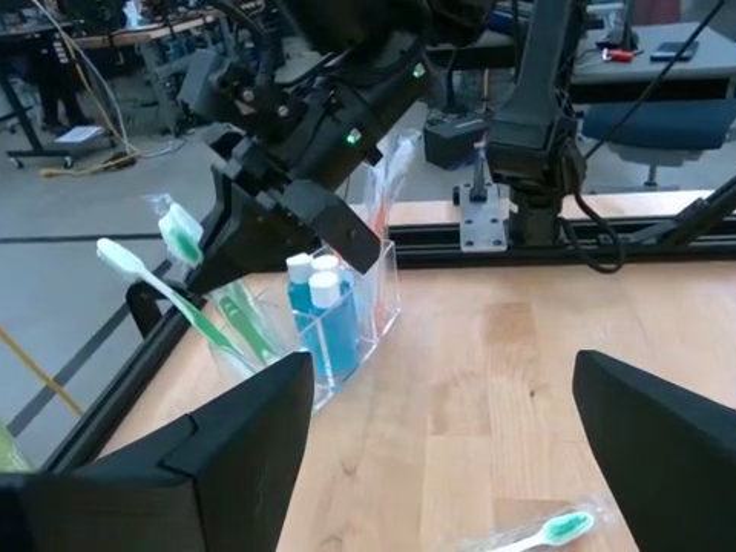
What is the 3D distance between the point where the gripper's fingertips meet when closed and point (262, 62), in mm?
220

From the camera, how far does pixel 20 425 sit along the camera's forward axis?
5.350ft

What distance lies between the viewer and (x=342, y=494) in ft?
1.083

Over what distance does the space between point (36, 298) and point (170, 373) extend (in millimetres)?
2275

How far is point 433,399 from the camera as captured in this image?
39.0 centimetres

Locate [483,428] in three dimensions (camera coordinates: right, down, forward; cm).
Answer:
(8.5, 11.2, 36.0)

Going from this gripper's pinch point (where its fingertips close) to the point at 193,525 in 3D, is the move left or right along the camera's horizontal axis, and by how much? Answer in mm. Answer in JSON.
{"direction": "left", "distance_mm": 37}

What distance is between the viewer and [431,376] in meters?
0.411

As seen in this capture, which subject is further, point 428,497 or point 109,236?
point 109,236

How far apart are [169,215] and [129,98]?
4.737 m

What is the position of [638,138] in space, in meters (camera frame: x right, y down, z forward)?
(0.970, -0.492, 1.722)

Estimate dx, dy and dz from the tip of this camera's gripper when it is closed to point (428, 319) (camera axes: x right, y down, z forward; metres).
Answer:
(0.043, 0.022, 0.367)

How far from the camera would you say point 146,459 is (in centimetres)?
6.3

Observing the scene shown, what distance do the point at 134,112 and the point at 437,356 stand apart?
4714 mm

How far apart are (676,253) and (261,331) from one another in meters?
0.426

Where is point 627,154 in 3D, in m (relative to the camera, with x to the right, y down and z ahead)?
(0.974, -0.457, 1.804)

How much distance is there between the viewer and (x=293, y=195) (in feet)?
0.834

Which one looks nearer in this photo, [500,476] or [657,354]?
[500,476]

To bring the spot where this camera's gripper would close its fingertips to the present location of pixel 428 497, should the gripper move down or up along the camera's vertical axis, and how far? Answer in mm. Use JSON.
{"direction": "down", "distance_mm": 124}

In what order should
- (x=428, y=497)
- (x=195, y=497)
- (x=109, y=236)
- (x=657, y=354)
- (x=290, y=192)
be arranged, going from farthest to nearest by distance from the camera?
1. (x=109, y=236)
2. (x=657, y=354)
3. (x=428, y=497)
4. (x=290, y=192)
5. (x=195, y=497)

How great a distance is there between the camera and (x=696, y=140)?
1651mm

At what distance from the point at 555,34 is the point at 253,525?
48.5 centimetres

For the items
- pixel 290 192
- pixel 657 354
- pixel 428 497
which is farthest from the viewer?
pixel 657 354

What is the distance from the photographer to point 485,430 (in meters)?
0.358

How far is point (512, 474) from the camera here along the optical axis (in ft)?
1.066

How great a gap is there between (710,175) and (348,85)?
104.15 inches

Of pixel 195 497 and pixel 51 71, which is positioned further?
pixel 51 71
